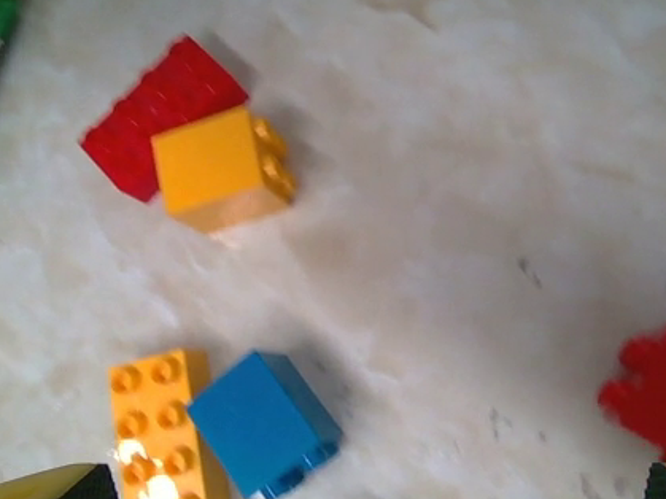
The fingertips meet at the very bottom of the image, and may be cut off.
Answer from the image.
**Question for the scene: gripper goes 6 centimeters ahead in its facing direction — is the blue brick near x=259, y=418 still beyond it?
Options: No | Yes**
Yes

**How far is the orange brick near x=175, y=487 displaced sideways from the gripper fingers?
Options: left: 7 centimeters | right: 7 centimeters**
left: 7 centimeters

**side-to-side offset of the blue brick near x=259, y=418 from fingertips
Options: left: 4 centimeters | right: 4 centimeters**
left: 4 centimeters

**Tool tip moves 5 centimeters along its heading. Still short of the orange brick near x=175, y=487 afterwards?
Options: No | Yes**
Yes

